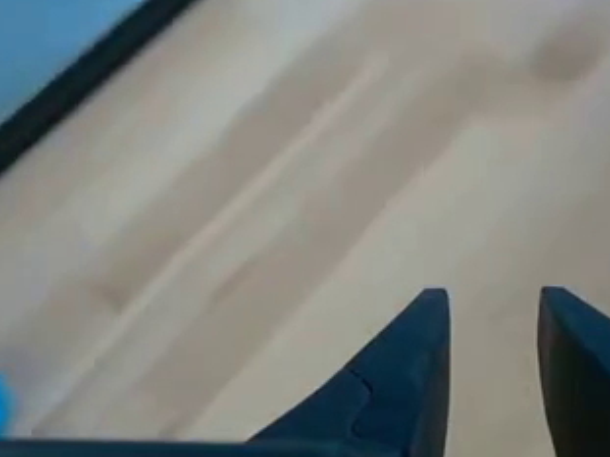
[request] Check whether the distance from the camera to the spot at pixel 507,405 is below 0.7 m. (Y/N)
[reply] Y
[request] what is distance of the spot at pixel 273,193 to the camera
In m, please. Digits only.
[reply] 0.50
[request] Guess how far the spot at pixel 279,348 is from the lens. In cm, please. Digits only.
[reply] 47
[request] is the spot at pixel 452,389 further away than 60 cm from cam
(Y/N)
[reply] N
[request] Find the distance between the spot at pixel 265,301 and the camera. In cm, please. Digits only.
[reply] 48
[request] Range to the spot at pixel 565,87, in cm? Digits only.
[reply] 49
